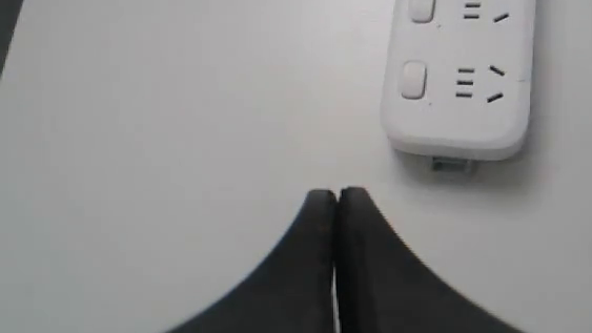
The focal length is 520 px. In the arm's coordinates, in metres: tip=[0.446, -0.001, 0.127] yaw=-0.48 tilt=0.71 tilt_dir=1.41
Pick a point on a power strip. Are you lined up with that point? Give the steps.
Power strip: at (456, 89)
Going straight down, the gripper lands at: (416, 261)
Error right in the image ≈ 0.027 m
Error up in the image ≈ 0.078 m
Image right, in the arm's axes = (cos(yaw), sin(yaw)) = (cos(-0.48), sin(-0.48)) = (0.887, -0.462)
Image up, in the arm's axes = (-sin(yaw), cos(yaw)) = (0.462, 0.887)
Move = error right × image right + error up × image up = 0.027 × (0.887, -0.462) + 0.078 × (0.462, 0.887) = (0.060, 0.057) m
New position = tip + move = (0.446, -0.001) + (0.060, 0.057) = (0.506, 0.056) m
Distance to move = √(0.060² + 0.057²) = 0.083 m
Lined up (within 0.02 m)? 0.083 ≥ 0.02, so no
